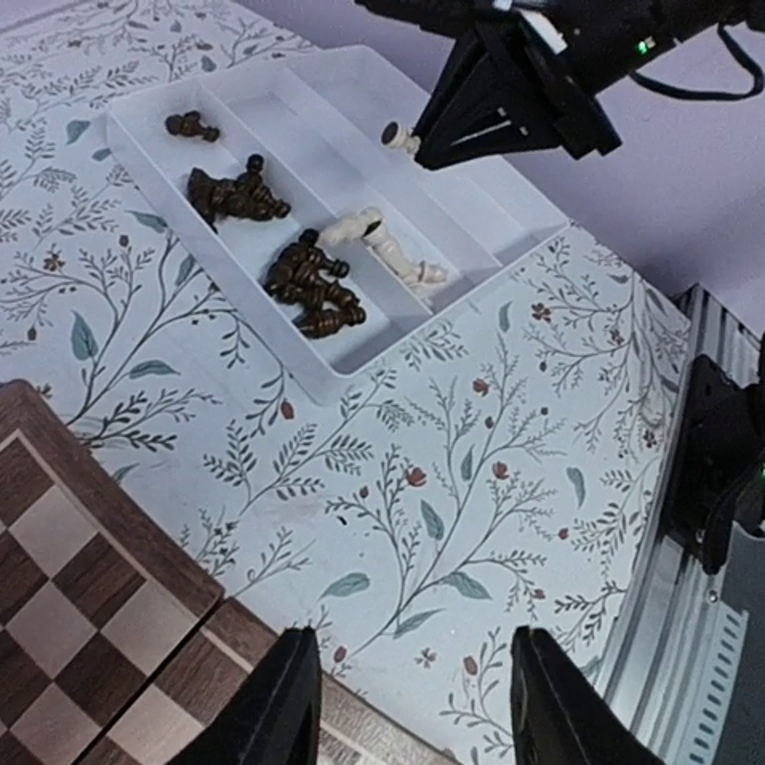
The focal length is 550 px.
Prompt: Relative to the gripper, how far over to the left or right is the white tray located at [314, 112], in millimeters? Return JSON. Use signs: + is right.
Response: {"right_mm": -83}

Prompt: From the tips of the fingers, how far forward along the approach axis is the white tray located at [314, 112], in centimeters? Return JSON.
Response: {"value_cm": 39.4}

